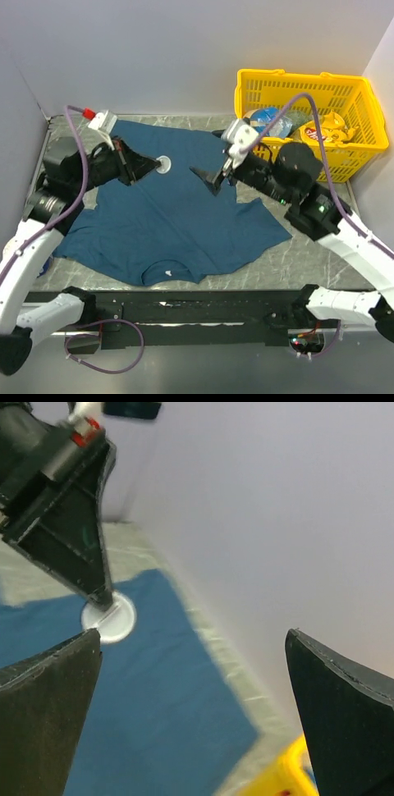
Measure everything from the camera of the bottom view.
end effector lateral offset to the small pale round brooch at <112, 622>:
Left 2.7 inches
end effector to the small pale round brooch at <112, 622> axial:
2.7 inches
